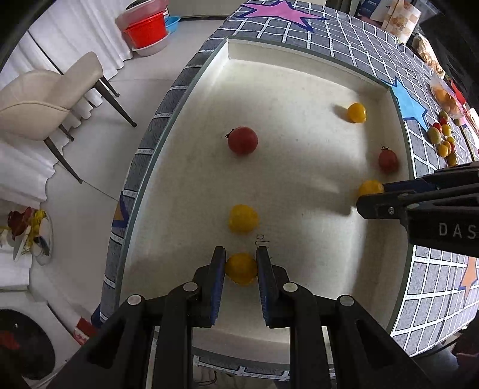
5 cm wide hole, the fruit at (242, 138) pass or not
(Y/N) Y.
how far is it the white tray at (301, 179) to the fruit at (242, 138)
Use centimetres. Around 5.5 cm.
